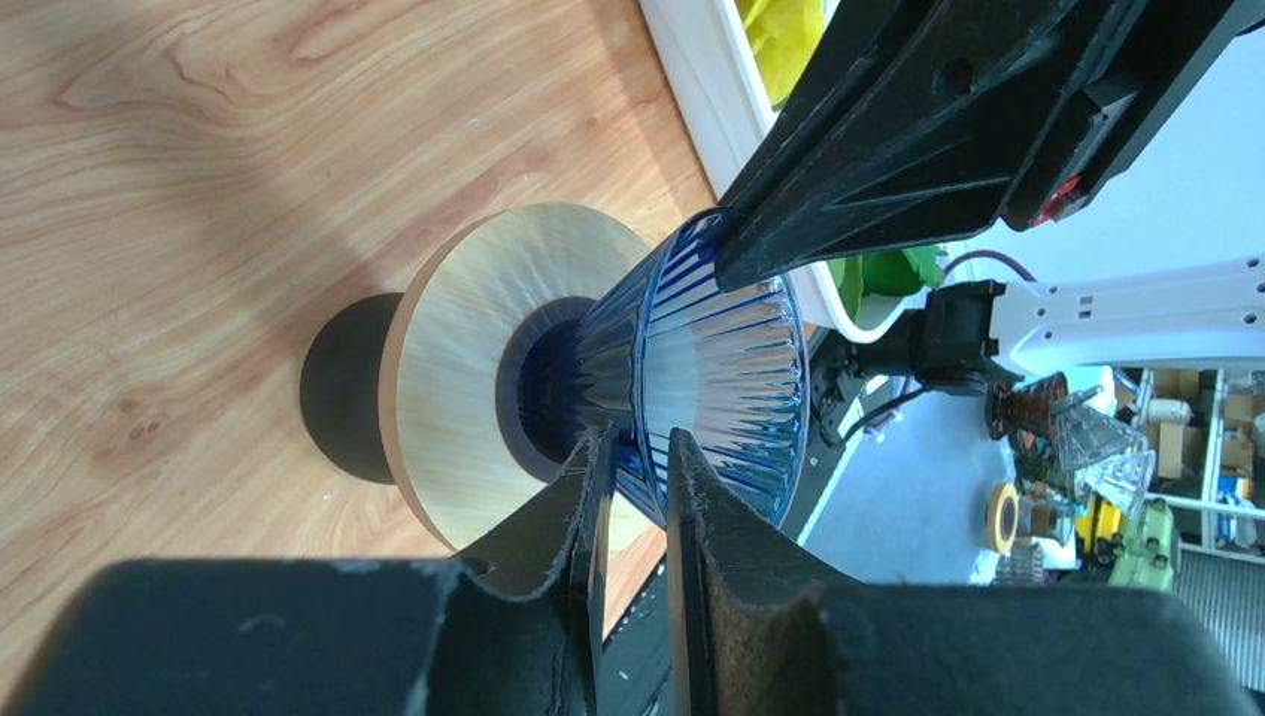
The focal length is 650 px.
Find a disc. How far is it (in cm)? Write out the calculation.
Pixel: (542, 254)
Opposite edges: (417, 515), (557, 203)
Span in pixels = sqrt((557 - 417)^2 + (515 - 203)^2) = 342 px
Physical span ≈ 9.9 cm
Depth = focal length * physical span / span in pixels = 650 * 9.9 / 342 = 18.8 cm
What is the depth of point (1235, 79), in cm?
58.4
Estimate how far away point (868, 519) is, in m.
0.66
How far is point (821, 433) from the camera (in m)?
0.57
